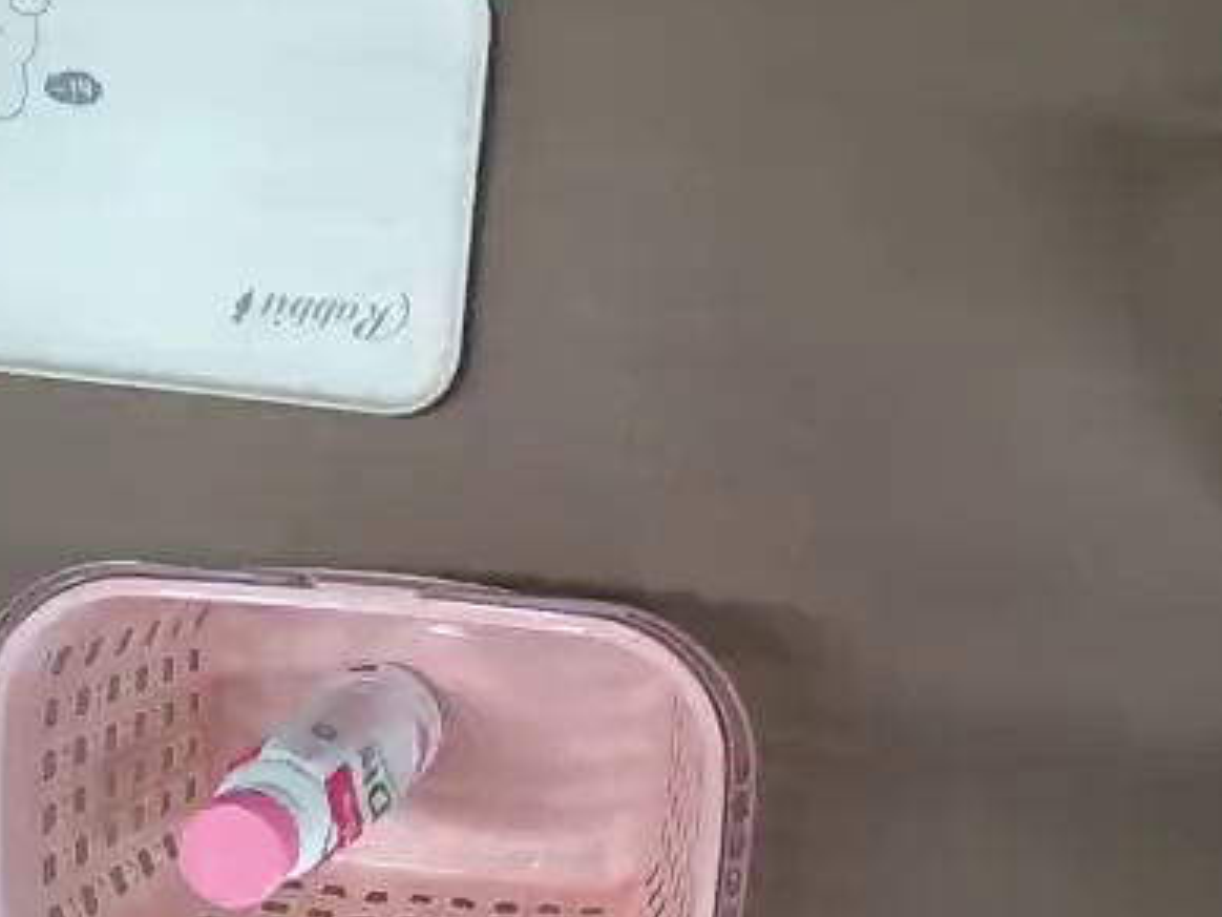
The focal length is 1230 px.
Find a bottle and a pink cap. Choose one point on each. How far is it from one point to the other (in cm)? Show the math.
Bottle: pixel (354, 751), depth ≈ 50.1 cm
Pink cap: pixel (240, 846), depth ≈ 42.7 cm
Gap in the image plane ≈ 3.1 cm
Depth gap = 50.1 - 42.7 = 7.4 cm
Distance = sqrt(gap in the image plane^2 + depth gap^2) = sqrt(3.1^2 + 7.4^2) = 8.0 cm
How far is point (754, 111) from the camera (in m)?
0.594
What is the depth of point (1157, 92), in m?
0.589
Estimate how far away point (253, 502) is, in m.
0.620
